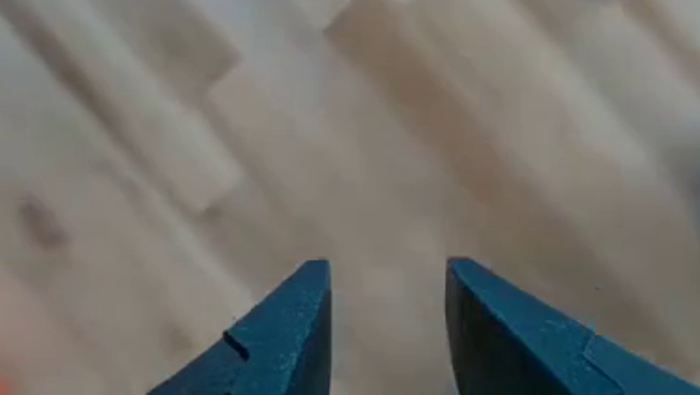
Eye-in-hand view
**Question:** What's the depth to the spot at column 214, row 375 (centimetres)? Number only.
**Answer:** 6.4

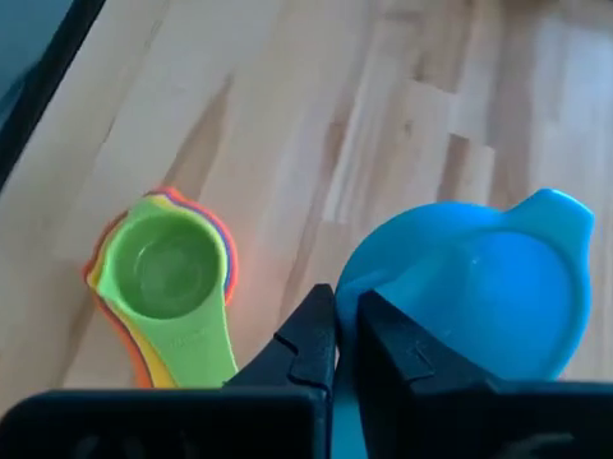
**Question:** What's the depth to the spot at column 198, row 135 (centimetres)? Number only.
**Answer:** 32.7

